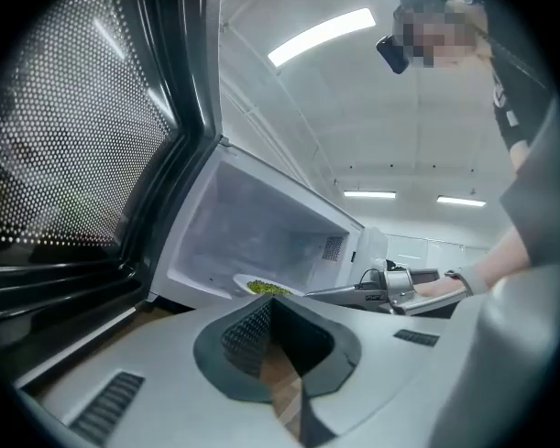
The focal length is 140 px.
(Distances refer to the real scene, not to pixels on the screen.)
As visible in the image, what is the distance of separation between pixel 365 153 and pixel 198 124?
12.431 ft

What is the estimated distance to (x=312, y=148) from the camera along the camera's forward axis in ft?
9.821

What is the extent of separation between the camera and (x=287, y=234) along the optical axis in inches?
19.42

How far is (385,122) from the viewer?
1.953 metres

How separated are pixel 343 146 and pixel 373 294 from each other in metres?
3.635

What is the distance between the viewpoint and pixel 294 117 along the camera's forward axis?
233.6 cm

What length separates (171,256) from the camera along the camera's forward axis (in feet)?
0.481

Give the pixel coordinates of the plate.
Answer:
(243, 279)

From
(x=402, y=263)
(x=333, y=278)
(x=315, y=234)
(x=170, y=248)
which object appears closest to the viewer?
(x=170, y=248)

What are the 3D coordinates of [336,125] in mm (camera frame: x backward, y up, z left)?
(-2484, 2102, -1229)

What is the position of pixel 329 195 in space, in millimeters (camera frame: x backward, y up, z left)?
(-4330, 926, -1616)

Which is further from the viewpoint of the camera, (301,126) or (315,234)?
(301,126)

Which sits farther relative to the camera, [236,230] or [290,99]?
[290,99]

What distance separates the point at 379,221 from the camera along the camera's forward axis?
3487mm

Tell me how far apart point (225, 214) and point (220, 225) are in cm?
3.7

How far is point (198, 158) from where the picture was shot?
5.33 inches

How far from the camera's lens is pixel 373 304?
0.419 feet

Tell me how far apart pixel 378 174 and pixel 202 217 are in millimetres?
4220
